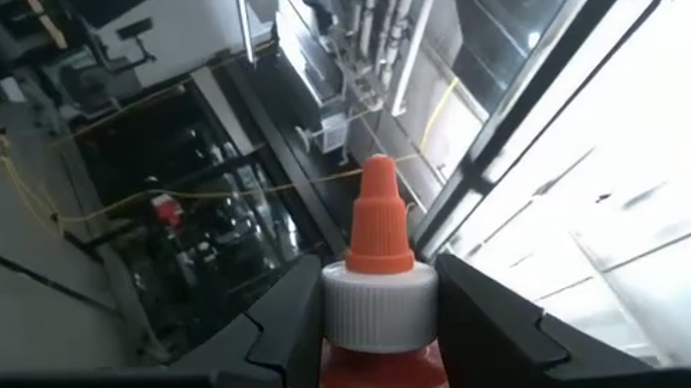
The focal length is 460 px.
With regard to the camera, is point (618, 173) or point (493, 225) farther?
point (493, 225)

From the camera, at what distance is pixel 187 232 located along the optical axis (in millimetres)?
4830

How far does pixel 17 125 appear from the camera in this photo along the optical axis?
419.0 centimetres

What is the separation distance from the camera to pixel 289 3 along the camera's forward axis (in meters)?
4.684

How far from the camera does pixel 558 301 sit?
3.097 m

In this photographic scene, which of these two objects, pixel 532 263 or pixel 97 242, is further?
pixel 97 242

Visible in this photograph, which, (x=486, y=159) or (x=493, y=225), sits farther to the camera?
(x=493, y=225)

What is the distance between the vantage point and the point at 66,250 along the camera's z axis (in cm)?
386.1

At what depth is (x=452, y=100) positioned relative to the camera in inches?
131.51

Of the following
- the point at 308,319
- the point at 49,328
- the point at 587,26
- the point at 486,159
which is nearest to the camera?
the point at 308,319

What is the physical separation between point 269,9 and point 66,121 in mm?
2607

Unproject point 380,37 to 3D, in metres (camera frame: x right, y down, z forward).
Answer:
(0.278, -1.241, 3.617)

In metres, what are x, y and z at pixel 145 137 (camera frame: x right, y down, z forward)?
(-2.278, -0.649, 5.163)

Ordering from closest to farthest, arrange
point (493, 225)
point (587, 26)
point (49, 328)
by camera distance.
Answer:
point (587, 26) < point (49, 328) < point (493, 225)

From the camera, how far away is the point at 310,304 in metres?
0.080

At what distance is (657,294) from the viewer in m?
2.293

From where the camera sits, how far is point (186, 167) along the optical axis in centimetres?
504.1

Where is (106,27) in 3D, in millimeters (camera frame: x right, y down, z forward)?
(-2267, -1580, 4275)

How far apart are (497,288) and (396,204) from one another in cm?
2.7

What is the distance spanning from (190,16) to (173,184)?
5.806 feet

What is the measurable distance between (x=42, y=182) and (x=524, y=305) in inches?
191.91

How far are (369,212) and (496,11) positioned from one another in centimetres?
244.0

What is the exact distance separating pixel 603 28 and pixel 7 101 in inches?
191.45
